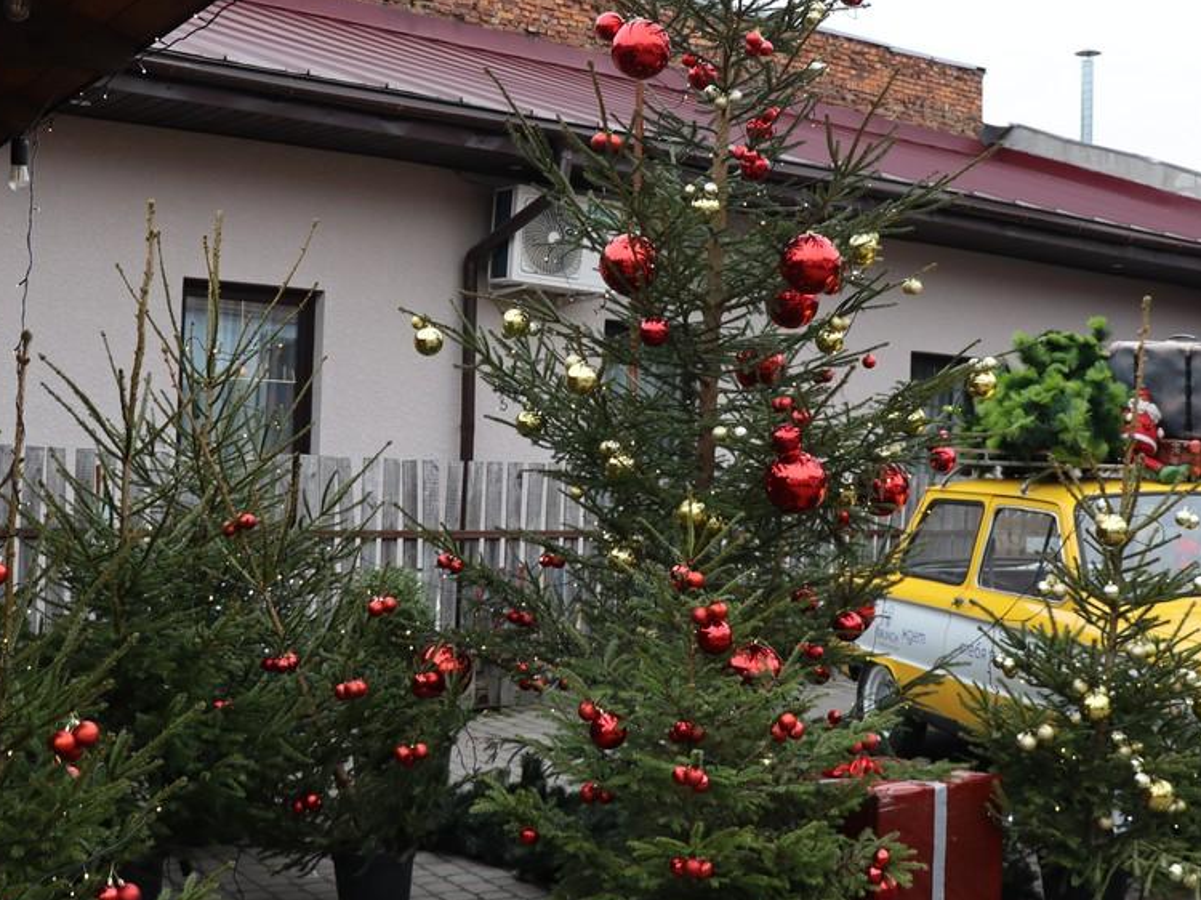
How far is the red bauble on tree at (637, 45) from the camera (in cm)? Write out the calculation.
Opposite edges: (640, 19), (640, 80)
True span ≈ 20.9 cm
Apparent span = 80 − 19 = 61 px
Focal length ≈ 1630 px
Depth = focal length × true span ÷ apparent span = 1630 × 20.9 ÷ 61 = 558.5 cm
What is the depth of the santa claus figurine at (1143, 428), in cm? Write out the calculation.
Opposite edges: (1143, 386), (1143, 468)
True span ≈ 34.5 cm
Apparent span = 468 − 386 = 82 px
Depth = focal length × true span ÷ apparent span = 1630 × 34.5 ÷ 82 = 685.8 cm
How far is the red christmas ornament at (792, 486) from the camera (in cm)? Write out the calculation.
Opposite edges: (764, 482), (827, 482)
True span ≈ 22.0 cm
Apparent span = 827 − 764 = 63 px
Depth = focal length × true span ÷ apparent span = 1630 × 22.0 ÷ 63 = 569.2 cm
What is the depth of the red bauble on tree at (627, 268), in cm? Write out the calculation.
Opposite edges: (627, 233), (627, 295)
True span ≈ 22.5 cm
Apparent span = 295 − 233 = 62 px
Depth = focal length × true span ÷ apparent span = 1630 × 22.5 ÷ 62 = 591.5 cm
